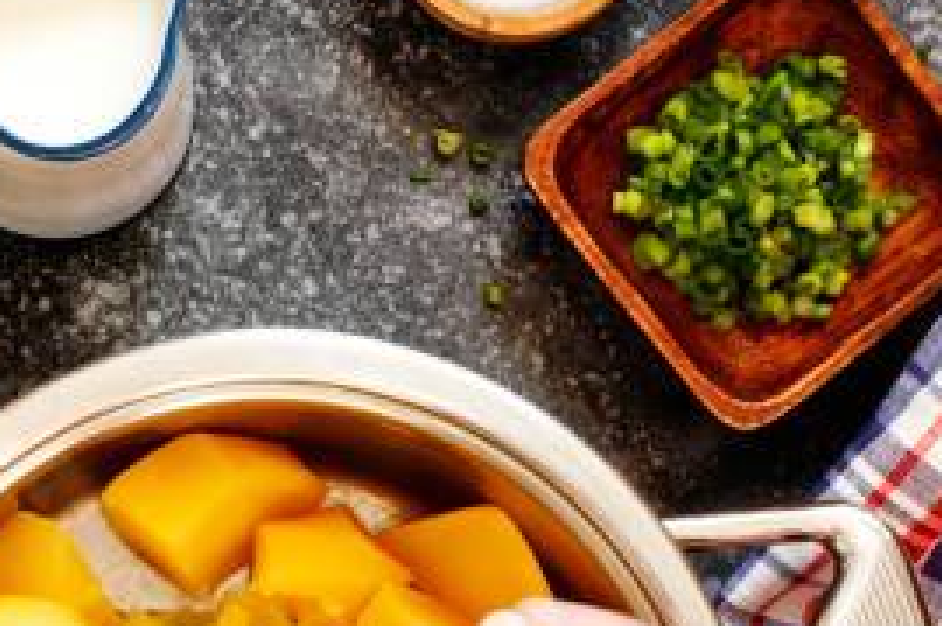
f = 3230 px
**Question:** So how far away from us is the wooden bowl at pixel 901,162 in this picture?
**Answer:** Estimated at 90.7 cm.

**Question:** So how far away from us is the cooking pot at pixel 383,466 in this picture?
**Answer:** Estimated at 86.6 cm.

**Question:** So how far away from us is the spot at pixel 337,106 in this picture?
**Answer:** Estimated at 92.3 cm.

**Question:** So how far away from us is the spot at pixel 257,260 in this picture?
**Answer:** Estimated at 91.9 cm.

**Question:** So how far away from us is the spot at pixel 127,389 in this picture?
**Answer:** Estimated at 80.9 cm.

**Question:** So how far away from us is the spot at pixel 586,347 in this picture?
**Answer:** Estimated at 92.1 cm.

